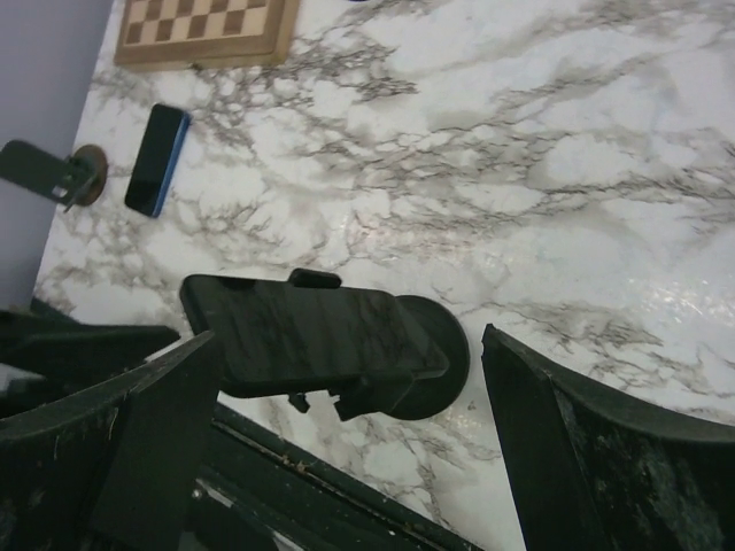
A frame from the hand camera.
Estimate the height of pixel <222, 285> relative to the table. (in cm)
About 23.8 centimetres
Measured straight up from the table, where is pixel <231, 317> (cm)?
About 24.5 centimetres
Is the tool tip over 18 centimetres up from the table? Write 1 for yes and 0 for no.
1
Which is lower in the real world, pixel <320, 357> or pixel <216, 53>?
Pixel <216, 53>
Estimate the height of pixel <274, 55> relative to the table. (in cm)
About 1.5 centimetres
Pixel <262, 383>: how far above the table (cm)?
About 25.2 centimetres
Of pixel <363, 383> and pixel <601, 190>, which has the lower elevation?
Pixel <601, 190>
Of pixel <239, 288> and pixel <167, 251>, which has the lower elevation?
Pixel <167, 251>
